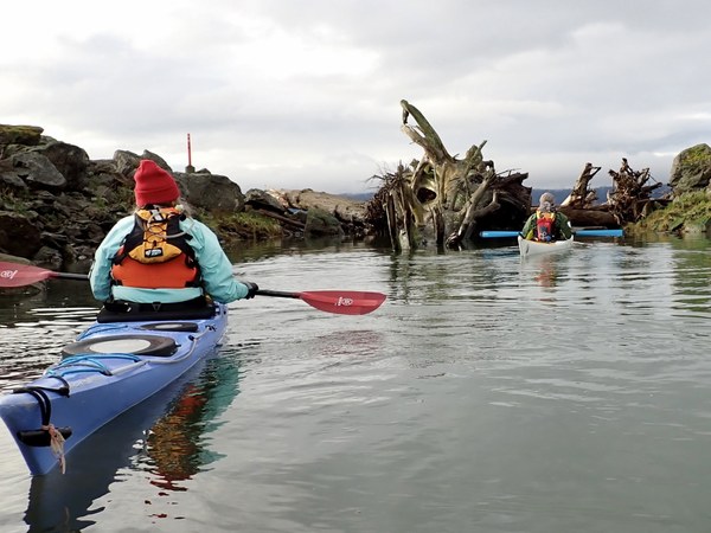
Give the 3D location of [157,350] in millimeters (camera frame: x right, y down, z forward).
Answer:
(-1521, 640, 5551)

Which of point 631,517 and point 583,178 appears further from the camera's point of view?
point 583,178

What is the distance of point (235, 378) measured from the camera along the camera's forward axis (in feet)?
20.7

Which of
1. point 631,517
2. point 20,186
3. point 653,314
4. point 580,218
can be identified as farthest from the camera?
point 580,218

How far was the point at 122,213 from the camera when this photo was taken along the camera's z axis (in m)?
27.6

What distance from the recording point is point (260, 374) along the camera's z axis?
21.0 feet

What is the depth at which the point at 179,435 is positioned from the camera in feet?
15.8

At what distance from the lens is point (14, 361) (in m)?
7.12

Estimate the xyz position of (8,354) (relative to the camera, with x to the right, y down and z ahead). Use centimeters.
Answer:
(-361, 92, 754)

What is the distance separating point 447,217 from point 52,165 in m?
14.6

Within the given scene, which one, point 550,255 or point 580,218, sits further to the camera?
point 580,218

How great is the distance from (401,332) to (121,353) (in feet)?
12.5

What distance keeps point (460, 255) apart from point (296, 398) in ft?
50.9

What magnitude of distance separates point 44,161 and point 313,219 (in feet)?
54.0

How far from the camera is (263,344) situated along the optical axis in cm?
788

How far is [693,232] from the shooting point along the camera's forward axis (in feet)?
93.7

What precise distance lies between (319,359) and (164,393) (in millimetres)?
1744

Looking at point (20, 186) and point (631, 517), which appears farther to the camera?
point (20, 186)

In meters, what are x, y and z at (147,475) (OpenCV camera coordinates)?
(-1.18, 1.18, 4.10)

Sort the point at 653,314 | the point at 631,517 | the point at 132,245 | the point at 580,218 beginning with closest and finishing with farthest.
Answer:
the point at 631,517, the point at 132,245, the point at 653,314, the point at 580,218

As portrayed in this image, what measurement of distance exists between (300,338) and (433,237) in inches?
734

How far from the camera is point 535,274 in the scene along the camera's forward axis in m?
14.2

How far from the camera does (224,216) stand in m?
36.6
